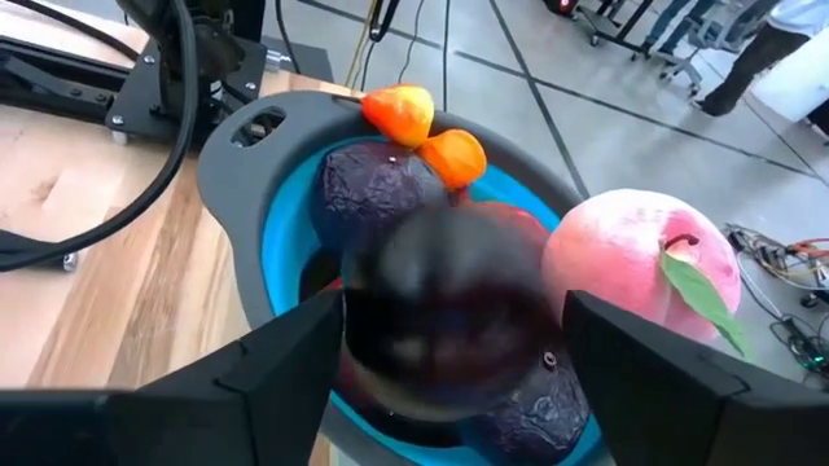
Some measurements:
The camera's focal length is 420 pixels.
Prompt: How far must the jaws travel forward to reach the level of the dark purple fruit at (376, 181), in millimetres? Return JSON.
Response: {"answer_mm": 81}

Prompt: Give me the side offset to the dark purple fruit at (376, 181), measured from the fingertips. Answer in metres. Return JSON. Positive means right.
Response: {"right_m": -0.028}

